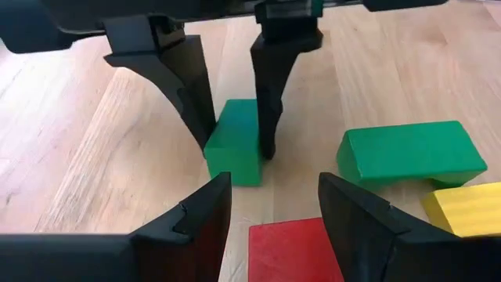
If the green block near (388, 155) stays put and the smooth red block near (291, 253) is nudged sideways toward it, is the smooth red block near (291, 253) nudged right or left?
right

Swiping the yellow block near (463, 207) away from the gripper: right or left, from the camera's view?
right

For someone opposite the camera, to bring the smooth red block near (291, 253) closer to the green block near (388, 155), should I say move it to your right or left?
left

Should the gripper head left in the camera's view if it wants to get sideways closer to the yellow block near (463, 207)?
no

